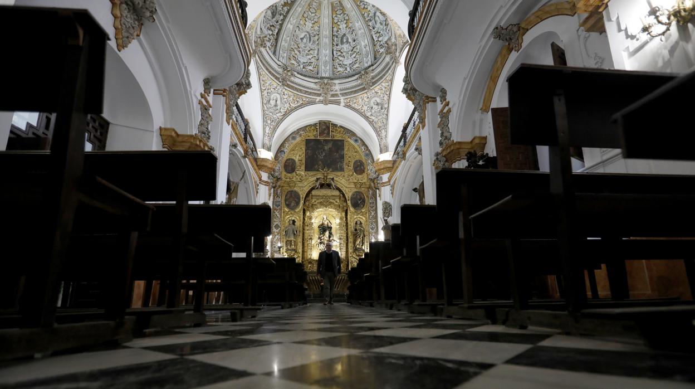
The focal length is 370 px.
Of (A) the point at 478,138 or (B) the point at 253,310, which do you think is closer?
(B) the point at 253,310

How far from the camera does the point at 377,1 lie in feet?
31.9

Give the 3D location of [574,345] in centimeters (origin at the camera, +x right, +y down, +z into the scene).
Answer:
(69, 46, 113)

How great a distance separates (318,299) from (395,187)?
186 inches

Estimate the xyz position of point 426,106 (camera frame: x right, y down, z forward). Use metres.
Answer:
(1.69, -1.89, 8.05)

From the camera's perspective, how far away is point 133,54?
495 cm

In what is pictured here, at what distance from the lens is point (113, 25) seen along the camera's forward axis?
438 cm

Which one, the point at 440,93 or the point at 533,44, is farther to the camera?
the point at 440,93

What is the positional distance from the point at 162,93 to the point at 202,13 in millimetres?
1375

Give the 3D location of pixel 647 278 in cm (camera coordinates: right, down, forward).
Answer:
(252, 71, 313)

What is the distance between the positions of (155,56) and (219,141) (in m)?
1.95

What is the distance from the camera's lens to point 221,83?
703 centimetres

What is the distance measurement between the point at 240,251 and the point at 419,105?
19.3ft

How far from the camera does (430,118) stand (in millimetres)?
7918

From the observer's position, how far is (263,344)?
1.31 metres

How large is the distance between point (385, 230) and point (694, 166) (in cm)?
1079

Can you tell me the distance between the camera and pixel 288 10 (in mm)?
12453

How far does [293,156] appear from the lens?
15523 mm

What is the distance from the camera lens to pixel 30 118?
14.4 feet

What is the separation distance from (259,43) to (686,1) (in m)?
10.5

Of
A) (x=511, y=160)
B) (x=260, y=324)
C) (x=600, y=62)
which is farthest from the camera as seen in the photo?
(x=511, y=160)

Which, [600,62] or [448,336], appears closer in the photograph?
[448,336]

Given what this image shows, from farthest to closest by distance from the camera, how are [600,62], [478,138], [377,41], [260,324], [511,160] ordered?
1. [377,41]
2. [478,138]
3. [511,160]
4. [600,62]
5. [260,324]
